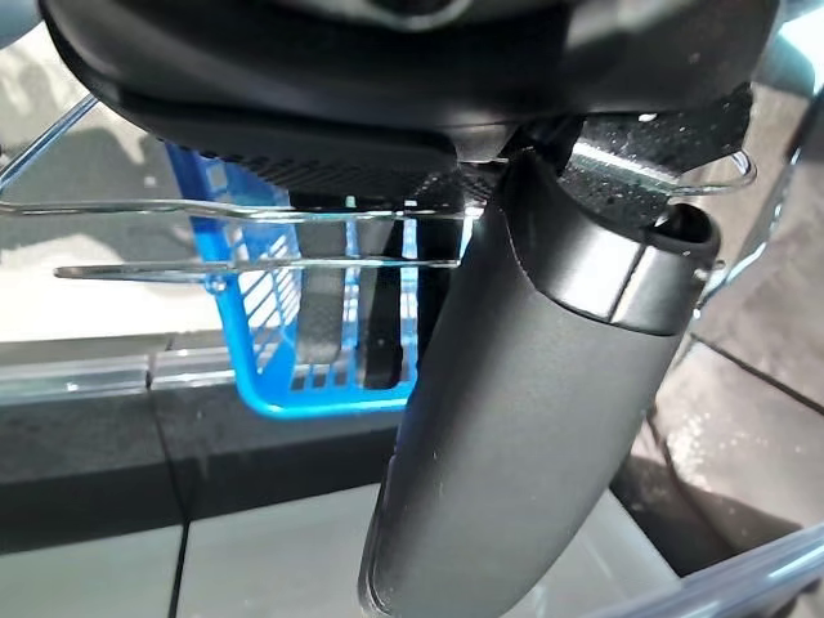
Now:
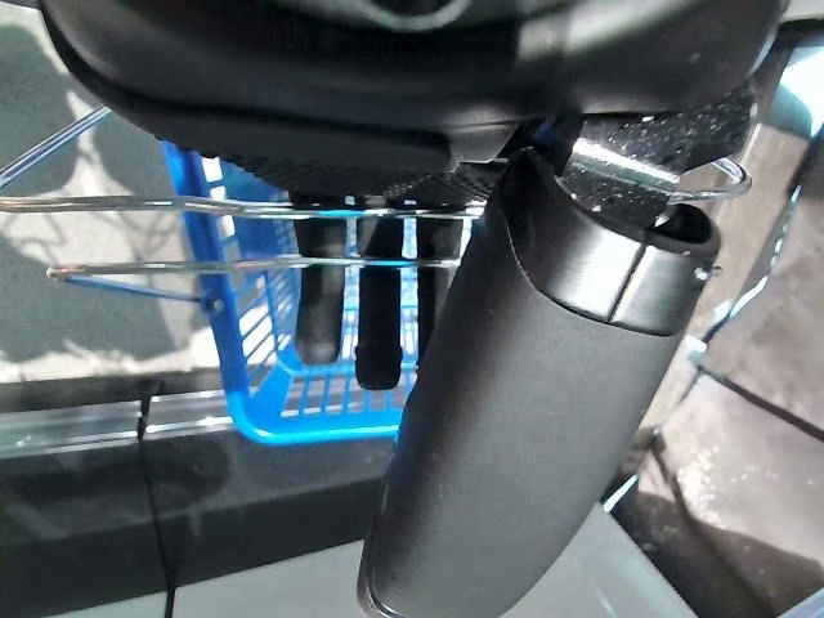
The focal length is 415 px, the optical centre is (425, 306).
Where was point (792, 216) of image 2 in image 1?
[791, 180]
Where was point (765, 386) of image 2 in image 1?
[751, 353]
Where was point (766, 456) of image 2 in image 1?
[756, 422]
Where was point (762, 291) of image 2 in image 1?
[760, 258]
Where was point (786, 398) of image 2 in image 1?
[770, 364]
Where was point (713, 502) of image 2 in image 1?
[701, 466]
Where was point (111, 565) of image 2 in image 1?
[130, 500]
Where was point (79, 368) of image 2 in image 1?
[90, 329]
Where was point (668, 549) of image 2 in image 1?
[657, 510]
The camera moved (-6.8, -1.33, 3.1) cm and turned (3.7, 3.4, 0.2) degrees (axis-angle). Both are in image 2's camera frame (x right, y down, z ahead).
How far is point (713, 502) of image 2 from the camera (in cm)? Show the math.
Match in image 1: (701, 466)
Lens distortion: small
With the camera's turn undone = (701, 466) rotated by (-3.7, -3.4, -0.2) degrees = (674, 490)
Shift in x = 674 - 713 = -39 px
Pixels from centre = 674 - 425 = 249 px
Depth = (focal length · move right - pixels from centre · move ahead) / shift = (415 · (-6.8) - 249 · 3.1) / (-39) = (-2822 - 771.9) / (-39) = -3593.9 / (-39) = 92.2 cm
